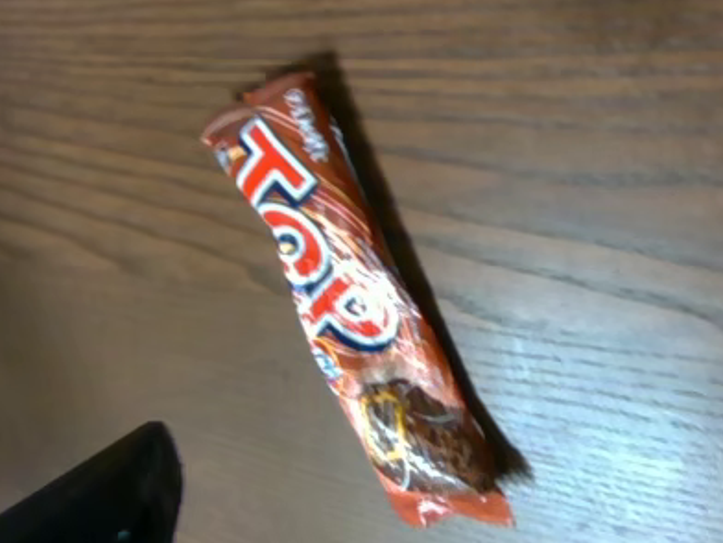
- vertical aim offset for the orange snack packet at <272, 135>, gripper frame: 2.0 centimeters up
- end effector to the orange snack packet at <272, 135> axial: 12.5 centimeters
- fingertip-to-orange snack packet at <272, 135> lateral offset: 5.6 centimeters left
